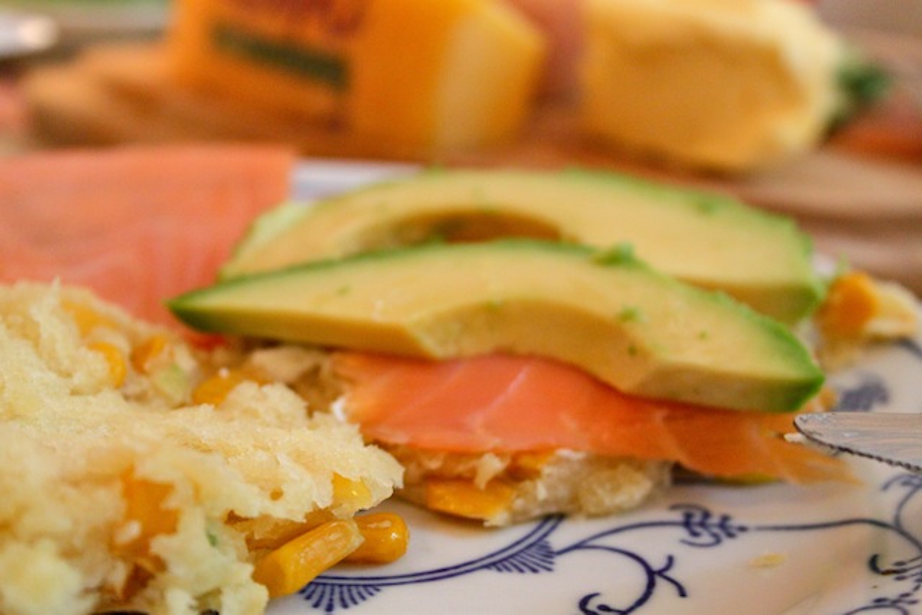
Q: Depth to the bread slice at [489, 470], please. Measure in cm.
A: 17.6 centimeters
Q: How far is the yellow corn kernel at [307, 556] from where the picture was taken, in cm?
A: 15.8 centimeters
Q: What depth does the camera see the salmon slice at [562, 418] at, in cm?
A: 18.0 centimeters
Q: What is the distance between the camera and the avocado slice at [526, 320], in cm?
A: 18.5 centimeters
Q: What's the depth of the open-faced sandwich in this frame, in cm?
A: 18.5 centimeters
